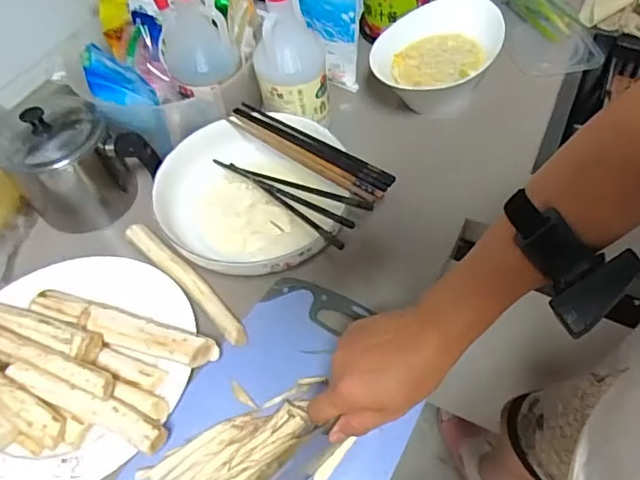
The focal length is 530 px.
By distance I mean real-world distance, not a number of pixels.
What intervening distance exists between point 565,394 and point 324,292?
1.124 feet

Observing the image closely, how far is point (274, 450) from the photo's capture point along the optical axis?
489 mm

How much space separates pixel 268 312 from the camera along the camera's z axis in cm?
58.9

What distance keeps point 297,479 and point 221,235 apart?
0.277m

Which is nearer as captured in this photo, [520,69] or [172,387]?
[172,387]

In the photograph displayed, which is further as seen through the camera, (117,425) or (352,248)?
(352,248)

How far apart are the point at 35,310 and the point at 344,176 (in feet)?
1.114

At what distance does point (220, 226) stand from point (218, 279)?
0.198 ft

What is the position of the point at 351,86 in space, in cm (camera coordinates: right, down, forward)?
(5.3, -23.1, 79.1)

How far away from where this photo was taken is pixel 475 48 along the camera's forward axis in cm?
74.6

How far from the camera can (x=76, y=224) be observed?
0.687 meters

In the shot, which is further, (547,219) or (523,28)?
(523,28)

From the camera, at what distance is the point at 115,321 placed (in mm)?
557

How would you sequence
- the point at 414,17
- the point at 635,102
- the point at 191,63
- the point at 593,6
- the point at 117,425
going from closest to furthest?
the point at 635,102 < the point at 117,425 < the point at 191,63 < the point at 414,17 < the point at 593,6

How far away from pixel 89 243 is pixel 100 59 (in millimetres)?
216

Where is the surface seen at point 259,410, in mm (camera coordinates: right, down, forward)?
(-53, 163, 524)

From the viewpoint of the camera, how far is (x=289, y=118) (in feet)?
2.195

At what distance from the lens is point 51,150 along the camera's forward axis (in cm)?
62.0

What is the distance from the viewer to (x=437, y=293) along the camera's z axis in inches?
14.99

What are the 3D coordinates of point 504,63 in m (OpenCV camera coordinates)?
(0.296, -0.281, 0.799)

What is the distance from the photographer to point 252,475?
0.476m

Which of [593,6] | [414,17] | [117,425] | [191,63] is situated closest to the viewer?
[117,425]

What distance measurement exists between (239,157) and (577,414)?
52.4 centimetres
